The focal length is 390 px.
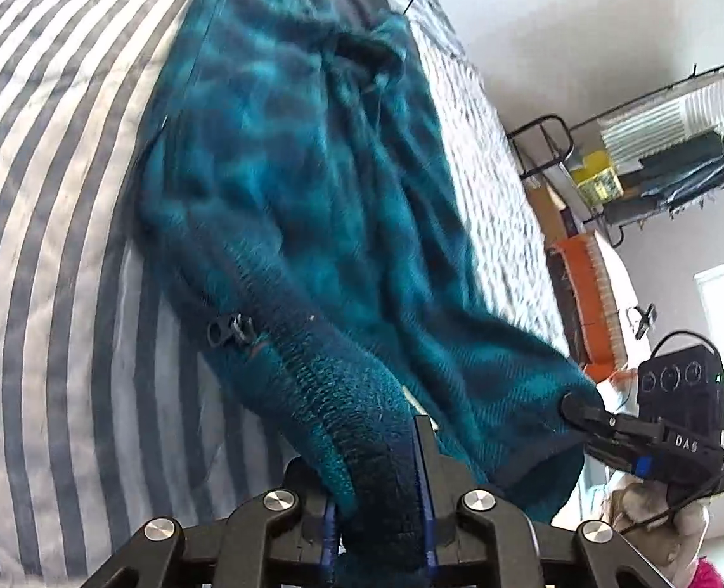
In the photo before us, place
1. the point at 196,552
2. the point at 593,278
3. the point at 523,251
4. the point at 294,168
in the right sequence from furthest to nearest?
the point at 593,278 > the point at 523,251 > the point at 294,168 > the point at 196,552

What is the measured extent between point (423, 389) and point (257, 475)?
0.11 meters

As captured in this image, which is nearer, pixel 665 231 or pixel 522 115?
pixel 522 115

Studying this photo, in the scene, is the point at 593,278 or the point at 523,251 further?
the point at 593,278

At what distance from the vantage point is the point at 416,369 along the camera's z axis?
235 mm

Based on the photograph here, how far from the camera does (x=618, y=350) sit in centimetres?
155.0

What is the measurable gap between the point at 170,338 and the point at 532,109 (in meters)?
2.58

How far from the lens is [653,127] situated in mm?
1694

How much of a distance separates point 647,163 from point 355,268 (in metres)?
2.69

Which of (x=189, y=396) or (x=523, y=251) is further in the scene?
(x=523, y=251)

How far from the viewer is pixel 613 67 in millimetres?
1684

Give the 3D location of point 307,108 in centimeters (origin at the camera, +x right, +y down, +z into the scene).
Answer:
(-4.1, -14.0, 26.6)

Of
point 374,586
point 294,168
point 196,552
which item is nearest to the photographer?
point 196,552

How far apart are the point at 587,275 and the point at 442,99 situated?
4.973 ft

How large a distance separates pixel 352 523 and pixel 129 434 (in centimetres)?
13.2

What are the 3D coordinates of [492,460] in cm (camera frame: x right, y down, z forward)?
(8.3, 10.5, 22.0)

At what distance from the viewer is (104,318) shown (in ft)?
0.54

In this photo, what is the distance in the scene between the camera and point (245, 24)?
0.26 meters

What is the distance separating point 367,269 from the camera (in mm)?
253

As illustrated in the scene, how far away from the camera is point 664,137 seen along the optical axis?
69.30 inches

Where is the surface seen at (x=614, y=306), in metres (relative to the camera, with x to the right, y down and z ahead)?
(1.222, 0.040, 1.601)

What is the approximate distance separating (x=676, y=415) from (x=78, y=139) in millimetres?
440

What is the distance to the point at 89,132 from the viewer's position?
0.593ft
